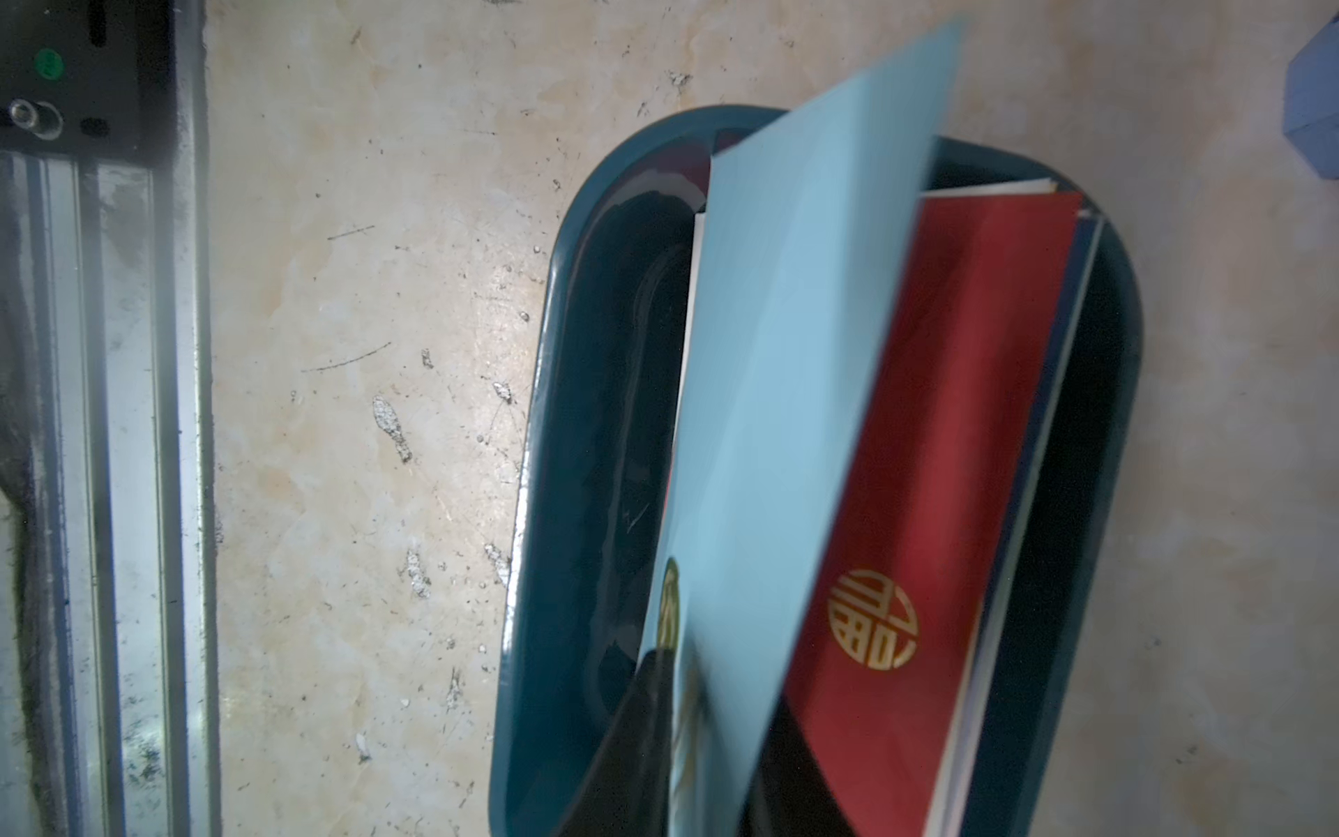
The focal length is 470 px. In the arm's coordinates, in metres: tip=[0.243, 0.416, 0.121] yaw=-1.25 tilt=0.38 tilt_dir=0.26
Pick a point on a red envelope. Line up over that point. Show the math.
Red envelope: pixel (957, 434)
Going straight down, the gripper lands at: (682, 511)
Gap right in the picture ≈ 0.063 m
Gap up in the picture ≈ 0.044 m
Picture right, in the arm's axes = (cos(yaw), sin(yaw)) = (cos(-1.25), sin(-1.25)) = (0.315, -0.949)
Picture up, in the arm's axes = (-sin(yaw), cos(yaw)) = (0.949, 0.315)
Move = gap right × picture right + gap up × picture up = 0.063 × (0.315, -0.949) + 0.044 × (0.949, 0.315) = (0.062, -0.046) m
Goal = tip + move = (0.243, 0.416) + (0.062, -0.046) = (0.305, 0.370) m
Distance to move = √(0.062² + (-0.046)²) = 0.077 m
Lined up to begin with (within 0.02 m)? 0.077 ≥ 0.02, so no
